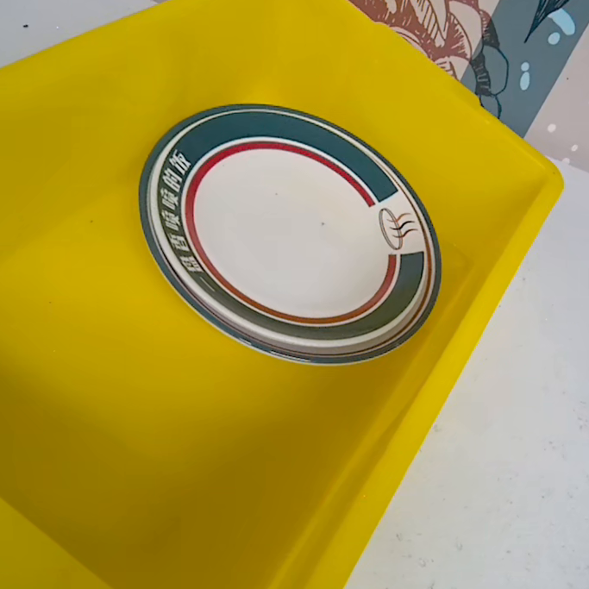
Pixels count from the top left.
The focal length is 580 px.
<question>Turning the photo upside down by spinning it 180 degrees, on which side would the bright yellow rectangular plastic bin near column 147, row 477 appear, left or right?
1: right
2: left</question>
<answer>1</answer>
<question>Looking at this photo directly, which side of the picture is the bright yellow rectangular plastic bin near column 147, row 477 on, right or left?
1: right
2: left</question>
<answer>2</answer>
